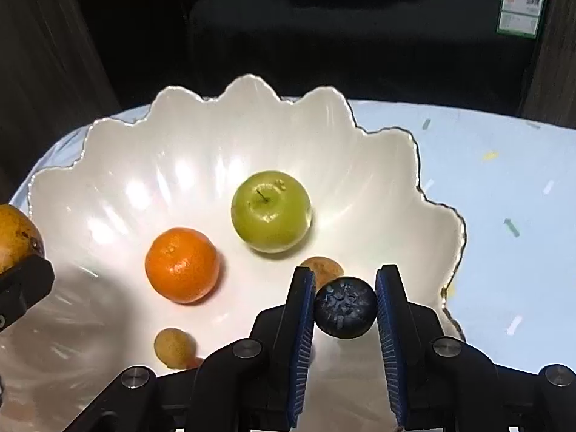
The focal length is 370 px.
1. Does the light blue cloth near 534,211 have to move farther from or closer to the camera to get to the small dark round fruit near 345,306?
closer
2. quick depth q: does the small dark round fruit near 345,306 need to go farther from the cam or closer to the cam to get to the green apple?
farther
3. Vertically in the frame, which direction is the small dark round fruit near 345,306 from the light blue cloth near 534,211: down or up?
down
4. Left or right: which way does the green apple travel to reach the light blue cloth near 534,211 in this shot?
right
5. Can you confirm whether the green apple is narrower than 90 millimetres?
yes
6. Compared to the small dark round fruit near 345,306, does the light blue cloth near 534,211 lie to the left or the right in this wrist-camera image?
right
